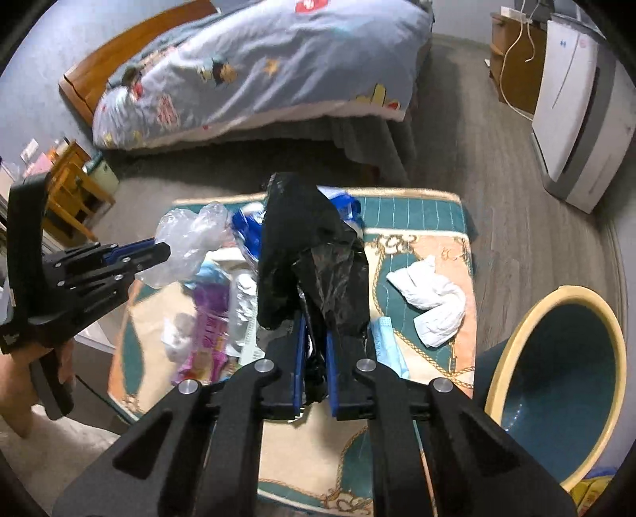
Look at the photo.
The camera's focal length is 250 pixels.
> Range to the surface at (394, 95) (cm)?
29.8 cm
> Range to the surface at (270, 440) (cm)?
20.0 cm
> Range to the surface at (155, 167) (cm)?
106.9 cm
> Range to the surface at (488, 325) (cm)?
39.7 cm
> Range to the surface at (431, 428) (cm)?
5.6 cm
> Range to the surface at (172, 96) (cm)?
56.5 cm
